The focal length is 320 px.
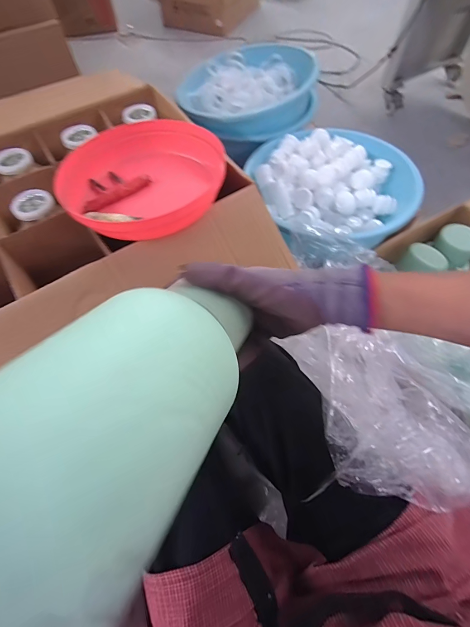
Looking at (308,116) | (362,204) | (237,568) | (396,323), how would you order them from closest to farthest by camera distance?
1. (396,323)
2. (237,568)
3. (362,204)
4. (308,116)

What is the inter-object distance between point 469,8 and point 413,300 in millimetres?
1856

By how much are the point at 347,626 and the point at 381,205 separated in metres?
0.719

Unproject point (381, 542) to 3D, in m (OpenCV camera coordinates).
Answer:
(0.161, 0.251, 0.346)

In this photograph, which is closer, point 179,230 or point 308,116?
point 179,230

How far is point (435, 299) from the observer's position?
0.780 ft

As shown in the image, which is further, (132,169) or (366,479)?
(132,169)

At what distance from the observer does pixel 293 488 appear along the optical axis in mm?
366

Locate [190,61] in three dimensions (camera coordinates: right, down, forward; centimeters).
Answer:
(-24.7, -140.8, 176.1)

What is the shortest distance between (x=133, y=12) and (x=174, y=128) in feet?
6.953

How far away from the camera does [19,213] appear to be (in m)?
0.475

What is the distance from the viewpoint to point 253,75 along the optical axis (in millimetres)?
843

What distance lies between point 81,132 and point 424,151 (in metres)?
1.494

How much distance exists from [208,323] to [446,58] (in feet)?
6.735

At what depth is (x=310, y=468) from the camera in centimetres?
35.6

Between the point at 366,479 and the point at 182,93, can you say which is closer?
the point at 366,479

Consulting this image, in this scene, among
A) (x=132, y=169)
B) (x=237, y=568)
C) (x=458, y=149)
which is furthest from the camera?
(x=458, y=149)

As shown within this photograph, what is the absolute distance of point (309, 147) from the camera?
72.0 cm

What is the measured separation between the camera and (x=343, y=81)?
60.63 inches

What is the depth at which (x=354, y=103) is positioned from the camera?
1.526 metres

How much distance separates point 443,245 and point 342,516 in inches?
23.67

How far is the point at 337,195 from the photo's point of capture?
720 millimetres

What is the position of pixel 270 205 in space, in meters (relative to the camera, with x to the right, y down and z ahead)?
(0.081, -0.242, 0.709)
